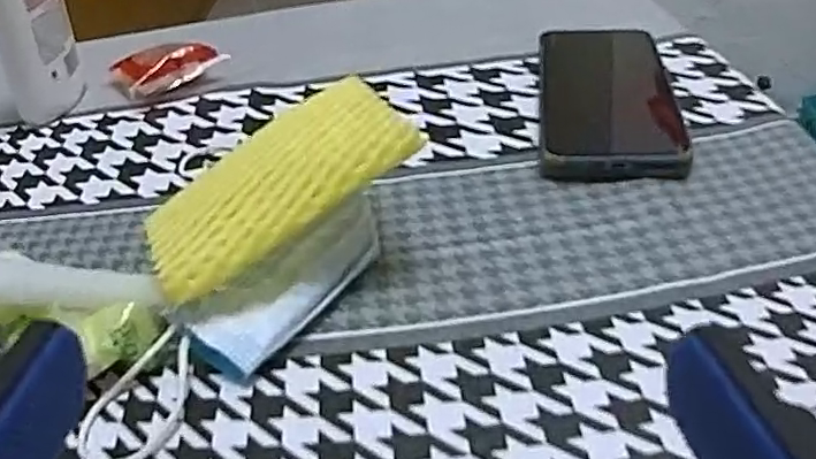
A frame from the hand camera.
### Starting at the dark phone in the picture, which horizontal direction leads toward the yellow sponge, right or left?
Left

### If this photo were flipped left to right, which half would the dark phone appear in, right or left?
Left

